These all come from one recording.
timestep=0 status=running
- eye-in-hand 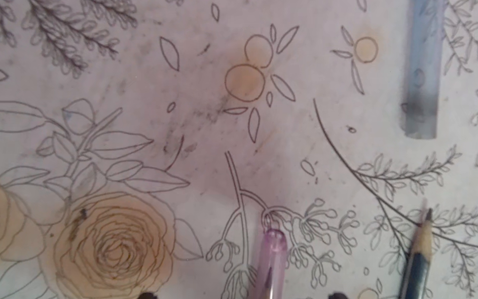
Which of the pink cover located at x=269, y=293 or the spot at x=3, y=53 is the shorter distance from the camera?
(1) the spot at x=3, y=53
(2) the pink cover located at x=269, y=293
(1) the spot at x=3, y=53
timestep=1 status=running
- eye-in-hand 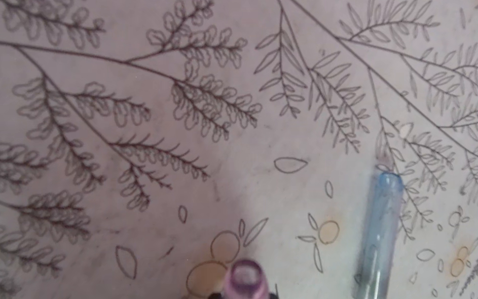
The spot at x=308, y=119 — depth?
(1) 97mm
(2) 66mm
(1) 97mm
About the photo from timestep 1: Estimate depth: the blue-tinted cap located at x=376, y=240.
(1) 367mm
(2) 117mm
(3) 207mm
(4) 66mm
(2) 117mm
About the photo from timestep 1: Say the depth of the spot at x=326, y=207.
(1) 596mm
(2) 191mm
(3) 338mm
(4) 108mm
(4) 108mm
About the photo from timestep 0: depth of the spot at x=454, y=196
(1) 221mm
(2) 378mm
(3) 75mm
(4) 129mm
(4) 129mm
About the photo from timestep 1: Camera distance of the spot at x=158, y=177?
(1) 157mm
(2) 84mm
(2) 84mm
